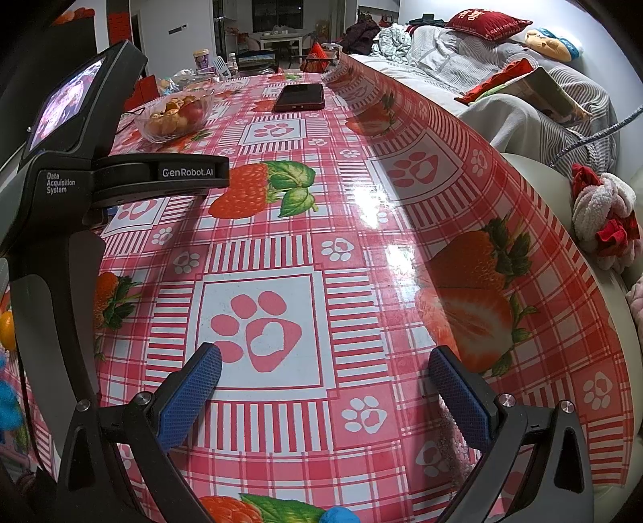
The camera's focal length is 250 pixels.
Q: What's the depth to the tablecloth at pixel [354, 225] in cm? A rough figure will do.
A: 16 centimeters
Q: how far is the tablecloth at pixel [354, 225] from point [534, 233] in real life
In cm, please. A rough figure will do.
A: 11 centimeters
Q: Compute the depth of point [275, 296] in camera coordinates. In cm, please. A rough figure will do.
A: 13 centimeters
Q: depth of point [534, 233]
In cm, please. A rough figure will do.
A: 9 centimeters
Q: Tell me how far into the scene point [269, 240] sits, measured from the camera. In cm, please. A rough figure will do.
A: 15 centimeters
